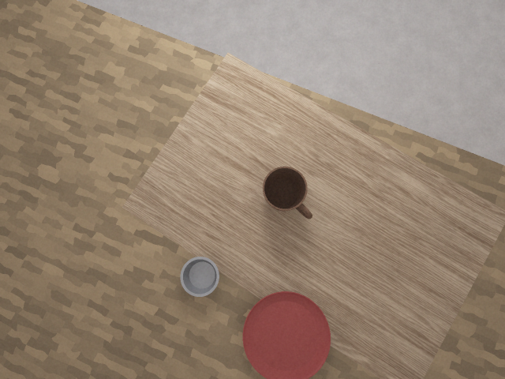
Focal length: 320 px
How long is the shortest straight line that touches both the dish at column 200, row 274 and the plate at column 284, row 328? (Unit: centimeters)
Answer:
Around 7.5 cm
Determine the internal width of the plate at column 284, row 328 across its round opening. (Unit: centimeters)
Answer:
Around 15.2 cm
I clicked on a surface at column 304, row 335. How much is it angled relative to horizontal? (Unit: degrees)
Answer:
Around 0 degrees
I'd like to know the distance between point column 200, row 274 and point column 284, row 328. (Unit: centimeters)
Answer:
Around 18.0 cm
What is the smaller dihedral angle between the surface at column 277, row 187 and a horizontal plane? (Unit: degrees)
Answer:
Around 0 degrees
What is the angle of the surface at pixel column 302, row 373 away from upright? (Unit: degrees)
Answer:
Around 63 degrees
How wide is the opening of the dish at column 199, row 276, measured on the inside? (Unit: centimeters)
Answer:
Around 6.1 cm
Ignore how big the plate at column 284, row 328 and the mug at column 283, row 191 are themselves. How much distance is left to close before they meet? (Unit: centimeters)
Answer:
Around 13.4 cm
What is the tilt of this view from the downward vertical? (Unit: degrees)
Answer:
Around 9 degrees
